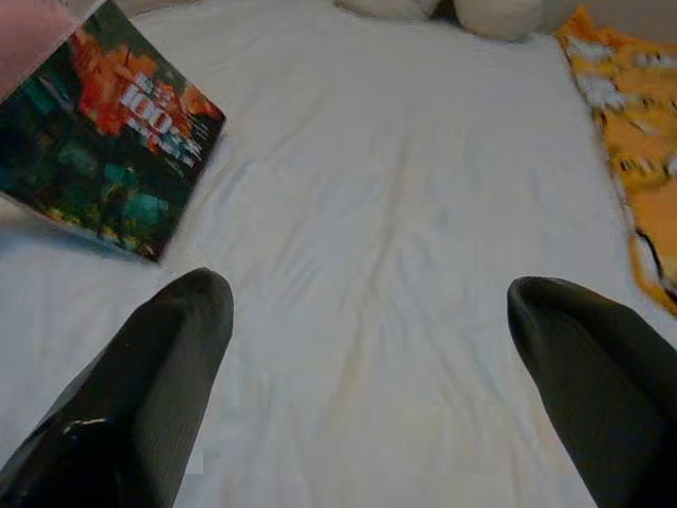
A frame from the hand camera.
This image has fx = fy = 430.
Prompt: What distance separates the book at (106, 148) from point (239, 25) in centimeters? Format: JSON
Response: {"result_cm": 58.2}

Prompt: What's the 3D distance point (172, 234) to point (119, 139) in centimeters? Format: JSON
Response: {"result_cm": 8.4}

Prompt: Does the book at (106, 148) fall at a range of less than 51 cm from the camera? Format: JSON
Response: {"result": true}

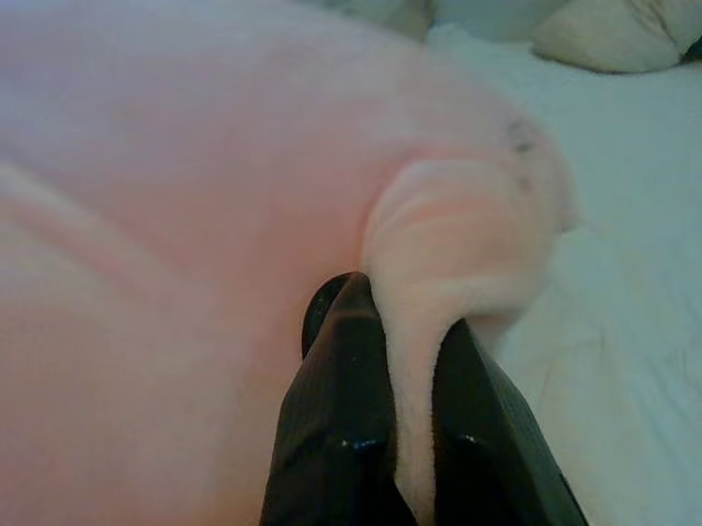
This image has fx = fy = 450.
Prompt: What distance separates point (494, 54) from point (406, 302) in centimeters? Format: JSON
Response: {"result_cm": 91.7}

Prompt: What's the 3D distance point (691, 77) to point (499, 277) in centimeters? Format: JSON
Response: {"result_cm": 98.9}

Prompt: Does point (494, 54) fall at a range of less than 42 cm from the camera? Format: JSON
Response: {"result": false}

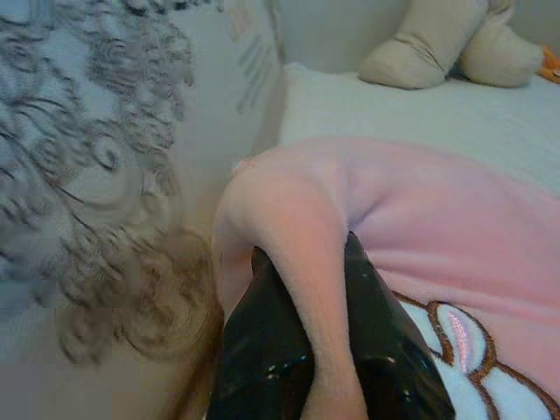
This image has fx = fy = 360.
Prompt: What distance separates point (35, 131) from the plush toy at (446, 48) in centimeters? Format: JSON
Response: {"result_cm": 102.0}

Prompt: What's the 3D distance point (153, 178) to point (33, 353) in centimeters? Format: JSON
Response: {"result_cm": 14.3}

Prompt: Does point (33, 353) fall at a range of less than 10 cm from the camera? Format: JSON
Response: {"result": false}

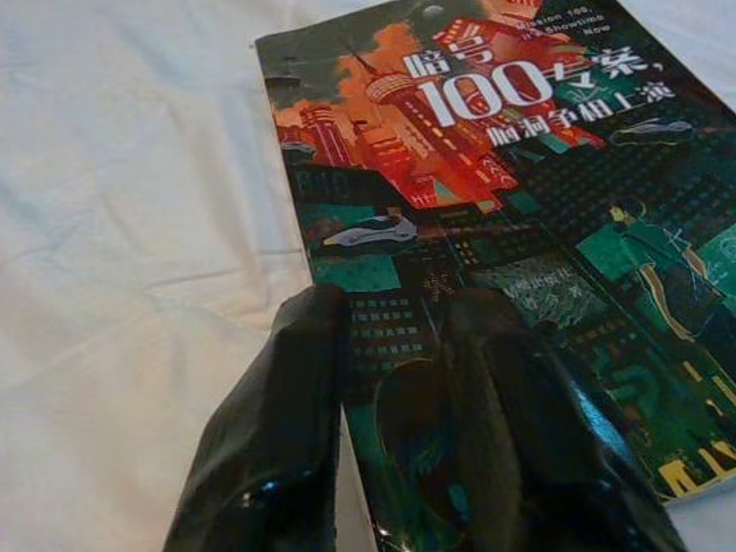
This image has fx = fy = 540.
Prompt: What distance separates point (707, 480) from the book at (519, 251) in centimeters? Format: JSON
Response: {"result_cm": 6.1}

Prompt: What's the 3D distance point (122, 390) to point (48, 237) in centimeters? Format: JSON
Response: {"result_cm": 7.5}

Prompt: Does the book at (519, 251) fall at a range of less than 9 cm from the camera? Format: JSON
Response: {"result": false}

